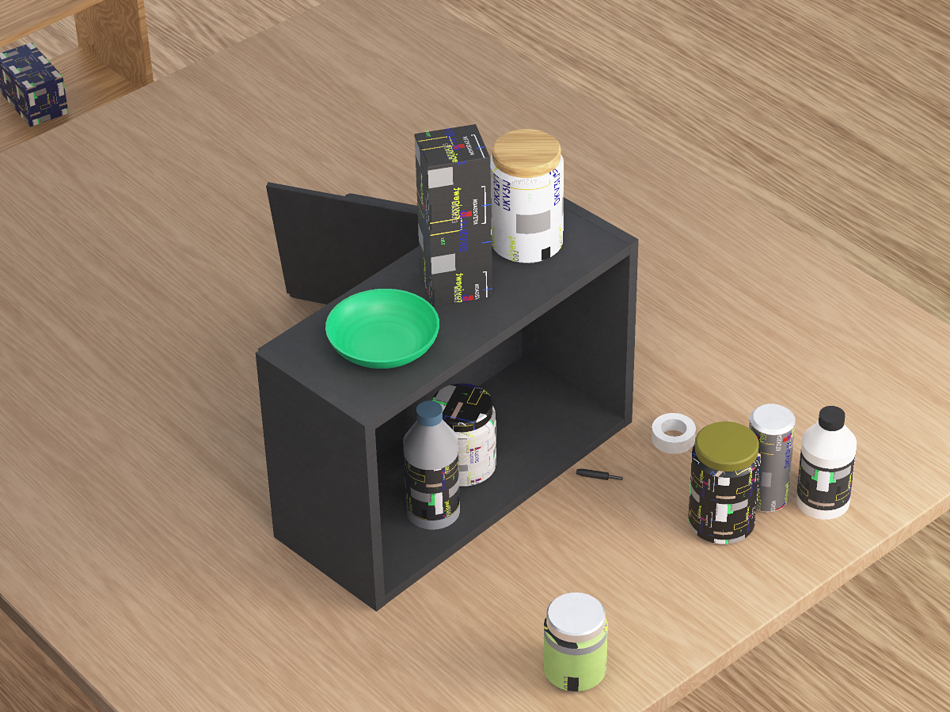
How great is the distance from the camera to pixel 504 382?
305.9 cm

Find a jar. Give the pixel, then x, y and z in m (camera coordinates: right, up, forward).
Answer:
(723, 482), at (0.286, -0.146, 2.784)

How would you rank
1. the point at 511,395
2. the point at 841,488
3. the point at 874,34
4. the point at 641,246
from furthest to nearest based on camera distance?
the point at 874,34 → the point at 641,246 → the point at 511,395 → the point at 841,488

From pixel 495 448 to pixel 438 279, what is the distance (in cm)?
28.9

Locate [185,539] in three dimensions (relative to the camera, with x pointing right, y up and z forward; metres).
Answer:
(-0.343, -0.218, 2.877)

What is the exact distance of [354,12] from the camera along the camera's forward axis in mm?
3735

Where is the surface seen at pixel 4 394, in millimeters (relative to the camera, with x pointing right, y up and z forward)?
(-598, -49, 3079)

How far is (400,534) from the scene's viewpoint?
2.86 meters

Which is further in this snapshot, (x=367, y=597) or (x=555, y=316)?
(x=555, y=316)

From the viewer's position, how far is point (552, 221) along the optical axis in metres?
2.77

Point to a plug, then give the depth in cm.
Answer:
(596, 474), 293.9 cm

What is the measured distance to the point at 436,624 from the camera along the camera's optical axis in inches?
108.98

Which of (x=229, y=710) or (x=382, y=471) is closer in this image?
(x=229, y=710)

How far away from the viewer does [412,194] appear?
3383mm

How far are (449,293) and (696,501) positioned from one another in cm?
38.6

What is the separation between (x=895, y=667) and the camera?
3.62m

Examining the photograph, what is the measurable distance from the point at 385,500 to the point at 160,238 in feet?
2.04

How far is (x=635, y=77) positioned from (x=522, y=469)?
199.9cm

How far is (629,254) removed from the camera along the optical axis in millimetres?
2832
